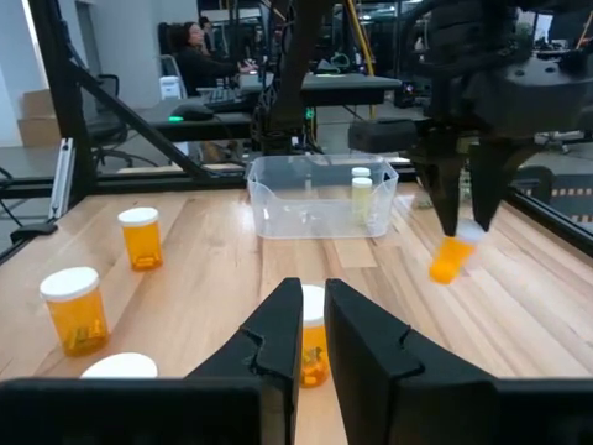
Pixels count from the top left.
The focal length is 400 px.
For someone looking through this camera's viewfinder, is the white cap seen at (72, 283) on their left or right?
Left.
Were the bottle seen at (458, 246) swapped with the white cap seen at (72, 283), would the bottle seen at (458, 246) move toward the left side of the frame?
Yes.
If the gripper and the bottle seen at (458, 246) were listed in the camera's left-to-right order, would the bottle seen at (458, 246) come first?
No.
